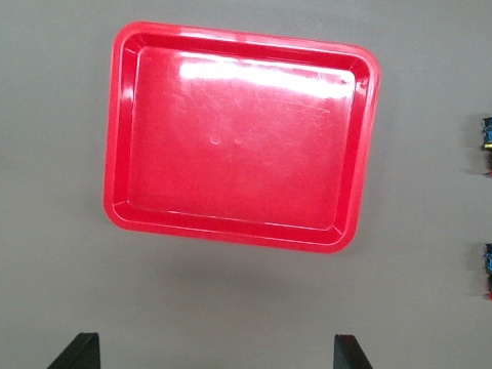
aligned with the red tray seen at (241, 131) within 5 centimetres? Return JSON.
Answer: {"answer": false}
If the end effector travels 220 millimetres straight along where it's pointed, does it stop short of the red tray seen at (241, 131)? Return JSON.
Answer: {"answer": true}
